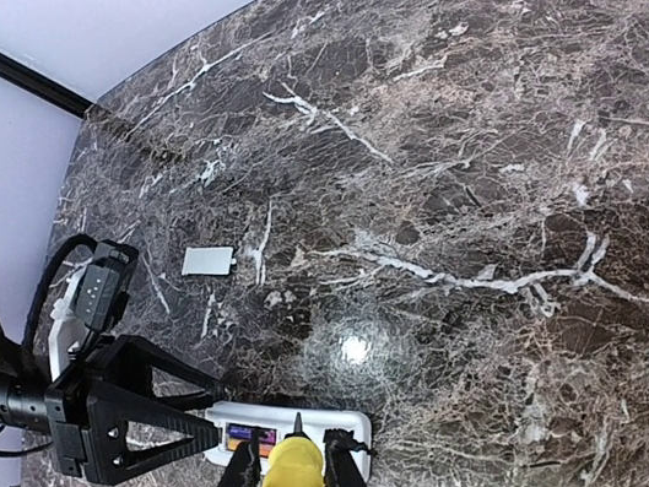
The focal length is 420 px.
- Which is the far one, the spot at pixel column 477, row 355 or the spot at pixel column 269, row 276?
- the spot at pixel column 269, row 276
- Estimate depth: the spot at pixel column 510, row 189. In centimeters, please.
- ~24.2 cm
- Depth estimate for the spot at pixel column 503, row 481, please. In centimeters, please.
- ~19.3 cm
